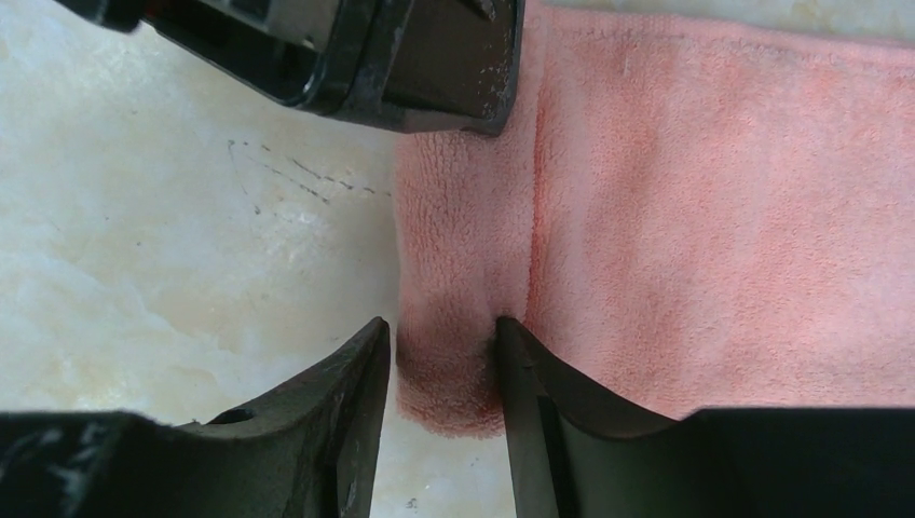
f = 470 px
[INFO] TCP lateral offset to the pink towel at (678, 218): right: 7.2 cm
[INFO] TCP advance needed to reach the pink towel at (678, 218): 2.3 cm
